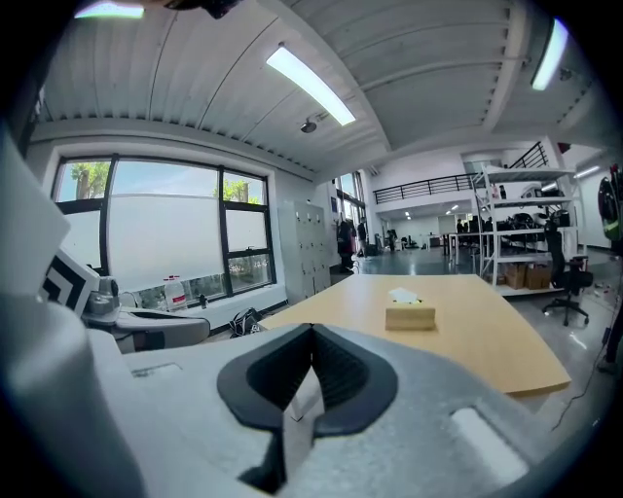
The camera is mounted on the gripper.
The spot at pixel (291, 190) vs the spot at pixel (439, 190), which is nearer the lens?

The spot at pixel (291, 190)

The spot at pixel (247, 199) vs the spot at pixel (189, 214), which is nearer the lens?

The spot at pixel (189, 214)

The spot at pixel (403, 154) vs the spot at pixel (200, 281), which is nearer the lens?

The spot at pixel (200, 281)

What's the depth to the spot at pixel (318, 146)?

2.30 meters

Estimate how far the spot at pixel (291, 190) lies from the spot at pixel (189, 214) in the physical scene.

1.88 meters

